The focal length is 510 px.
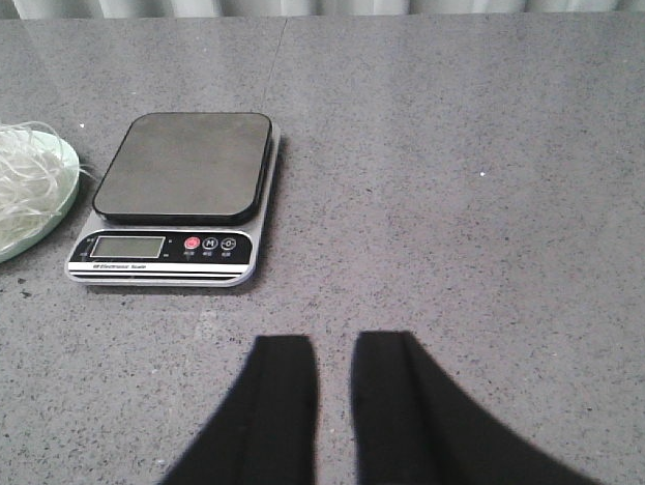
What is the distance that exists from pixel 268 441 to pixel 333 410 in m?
0.252

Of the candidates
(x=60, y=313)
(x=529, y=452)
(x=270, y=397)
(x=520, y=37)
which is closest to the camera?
(x=529, y=452)

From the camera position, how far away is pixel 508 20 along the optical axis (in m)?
0.678

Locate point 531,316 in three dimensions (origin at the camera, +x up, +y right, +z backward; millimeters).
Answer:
(-53, 151, -372)

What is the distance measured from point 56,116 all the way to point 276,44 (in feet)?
0.926

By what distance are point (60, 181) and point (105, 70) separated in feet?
0.826

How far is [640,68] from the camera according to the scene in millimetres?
585

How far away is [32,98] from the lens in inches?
23.67

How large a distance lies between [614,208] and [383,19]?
1.366 feet

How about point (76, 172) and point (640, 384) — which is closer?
point (640, 384)

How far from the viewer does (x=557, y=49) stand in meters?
0.622

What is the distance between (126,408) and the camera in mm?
339

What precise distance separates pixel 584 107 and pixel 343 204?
0.291 m

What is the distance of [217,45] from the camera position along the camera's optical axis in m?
0.672

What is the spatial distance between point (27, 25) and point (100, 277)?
0.555 metres

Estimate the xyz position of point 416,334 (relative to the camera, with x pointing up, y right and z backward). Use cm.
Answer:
(-6.5, 6.7, -36.6)

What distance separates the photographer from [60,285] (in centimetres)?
41.1

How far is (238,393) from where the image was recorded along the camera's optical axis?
0.105 meters

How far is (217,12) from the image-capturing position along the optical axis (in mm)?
729

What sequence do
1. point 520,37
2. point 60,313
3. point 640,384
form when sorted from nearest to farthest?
point 640,384, point 60,313, point 520,37

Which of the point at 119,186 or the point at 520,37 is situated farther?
the point at 520,37

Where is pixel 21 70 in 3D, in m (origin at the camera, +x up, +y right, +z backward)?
(0.218, -0.383, -0.649)

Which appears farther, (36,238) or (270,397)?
(36,238)
